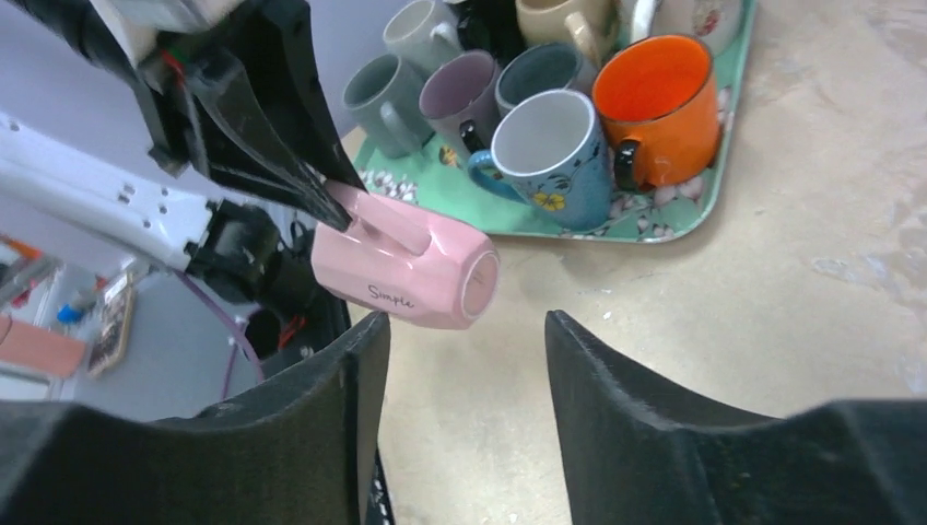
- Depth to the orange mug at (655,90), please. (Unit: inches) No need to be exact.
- 15 inches
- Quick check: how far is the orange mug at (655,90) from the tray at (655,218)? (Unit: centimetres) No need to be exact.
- 10 centimetres
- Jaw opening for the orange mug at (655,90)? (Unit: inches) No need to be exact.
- 3 inches
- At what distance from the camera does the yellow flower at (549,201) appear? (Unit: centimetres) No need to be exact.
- 36 centimetres
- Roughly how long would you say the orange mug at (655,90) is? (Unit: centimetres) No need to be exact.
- 12 centimetres
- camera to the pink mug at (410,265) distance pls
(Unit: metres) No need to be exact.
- 0.29 metres
